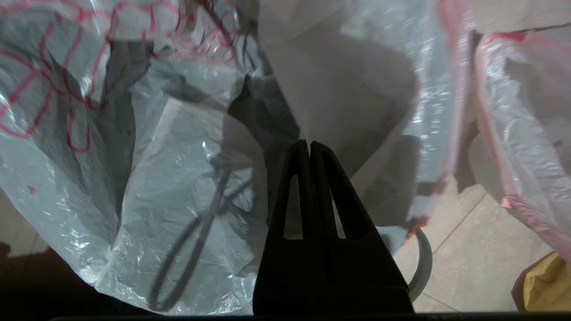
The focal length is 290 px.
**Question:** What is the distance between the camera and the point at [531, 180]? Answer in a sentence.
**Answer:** The distance between the lens and the point at [531, 180] is 30.5 cm.

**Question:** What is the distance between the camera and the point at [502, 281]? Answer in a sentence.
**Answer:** The distance between the lens and the point at [502, 281] is 49.9 cm.

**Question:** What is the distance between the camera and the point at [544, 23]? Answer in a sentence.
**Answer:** The distance between the lens and the point at [544, 23] is 35.8 cm.

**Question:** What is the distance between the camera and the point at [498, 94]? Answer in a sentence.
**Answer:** The distance between the lens and the point at [498, 94] is 32.4 cm.

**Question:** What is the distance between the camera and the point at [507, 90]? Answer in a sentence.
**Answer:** The distance between the lens and the point at [507, 90] is 32.4 cm.

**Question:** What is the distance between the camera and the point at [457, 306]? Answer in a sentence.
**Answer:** The distance between the lens and the point at [457, 306] is 53.4 cm.

